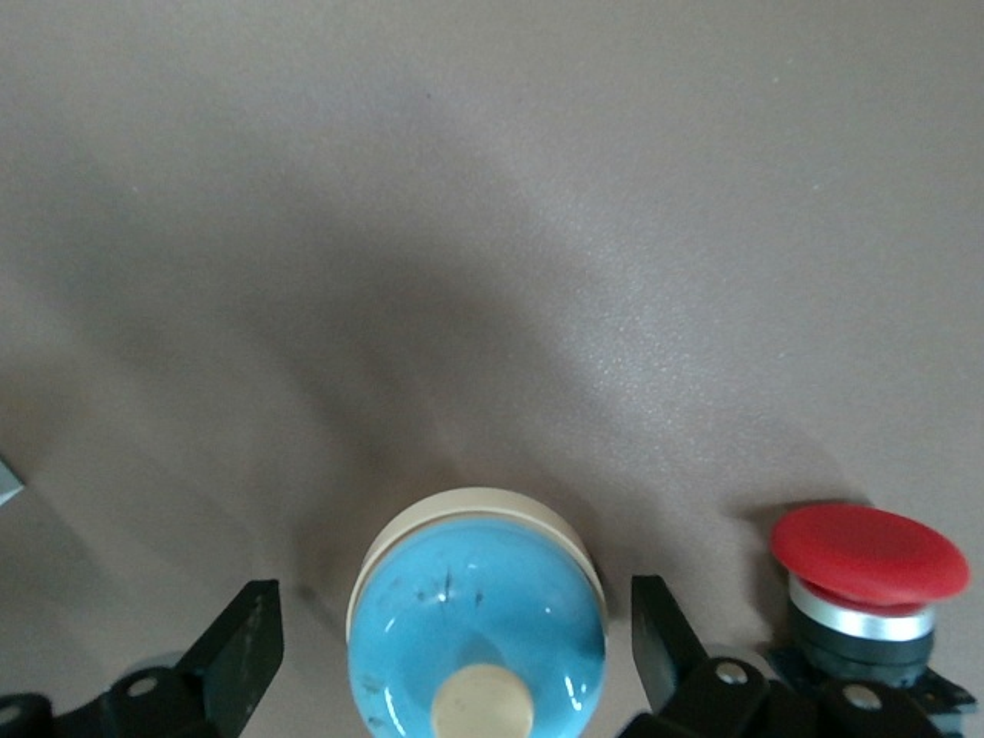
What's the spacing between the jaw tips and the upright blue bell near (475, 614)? About 46 millimetres
